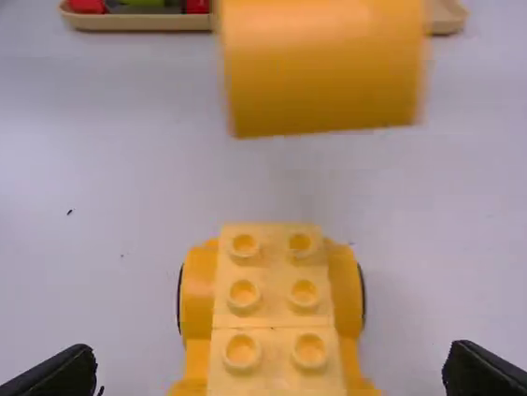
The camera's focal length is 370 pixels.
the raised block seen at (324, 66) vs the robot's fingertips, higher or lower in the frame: higher
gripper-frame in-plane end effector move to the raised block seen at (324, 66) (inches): 0 to the right, then 3 up
